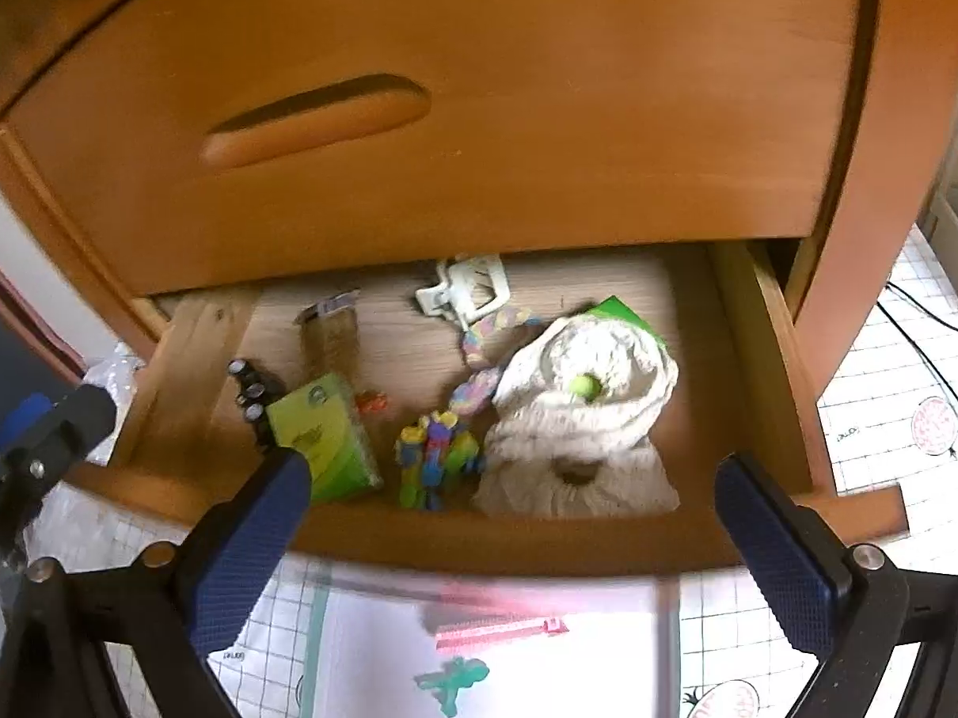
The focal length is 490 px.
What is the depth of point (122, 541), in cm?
41.2
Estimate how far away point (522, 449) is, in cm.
20.2
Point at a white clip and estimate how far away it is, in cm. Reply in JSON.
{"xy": [461, 277], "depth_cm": 28.5}
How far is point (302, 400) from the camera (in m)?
0.238
